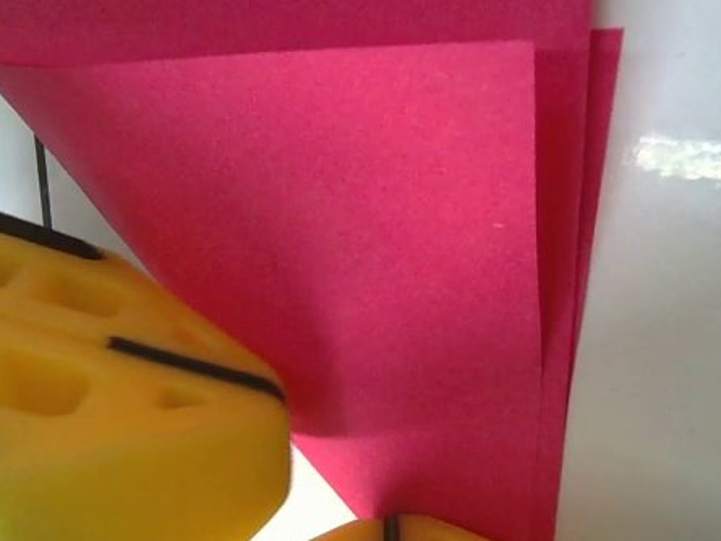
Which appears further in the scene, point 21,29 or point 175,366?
point 21,29

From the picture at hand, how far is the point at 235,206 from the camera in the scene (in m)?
0.082

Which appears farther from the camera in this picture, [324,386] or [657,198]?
[324,386]

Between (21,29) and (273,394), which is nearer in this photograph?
(273,394)

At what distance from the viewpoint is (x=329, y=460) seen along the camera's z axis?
3.55 inches

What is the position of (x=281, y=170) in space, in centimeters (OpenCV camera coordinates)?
(-0.9, -1.2, 7.8)

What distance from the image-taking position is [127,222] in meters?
0.096

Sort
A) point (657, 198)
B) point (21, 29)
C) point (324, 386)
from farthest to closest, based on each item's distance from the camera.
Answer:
1. point (21, 29)
2. point (324, 386)
3. point (657, 198)

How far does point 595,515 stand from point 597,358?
0.019 meters

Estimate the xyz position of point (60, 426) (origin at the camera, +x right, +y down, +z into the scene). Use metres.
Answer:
(-0.028, 0.014, 0.058)

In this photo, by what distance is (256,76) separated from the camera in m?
0.075

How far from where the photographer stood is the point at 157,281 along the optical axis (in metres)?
0.097

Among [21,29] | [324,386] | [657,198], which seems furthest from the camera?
[21,29]

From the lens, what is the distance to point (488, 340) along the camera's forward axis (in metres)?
0.072

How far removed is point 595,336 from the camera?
69 mm

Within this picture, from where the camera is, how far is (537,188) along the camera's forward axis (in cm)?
6.7

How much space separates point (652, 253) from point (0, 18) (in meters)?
0.111

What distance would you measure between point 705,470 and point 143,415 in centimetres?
5.8

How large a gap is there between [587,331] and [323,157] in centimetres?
3.6

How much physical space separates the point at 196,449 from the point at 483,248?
3.7 cm

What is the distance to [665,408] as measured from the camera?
0.214ft

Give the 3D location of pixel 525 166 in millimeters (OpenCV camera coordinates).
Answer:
(17, -11, 66)

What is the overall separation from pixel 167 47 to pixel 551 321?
65 mm
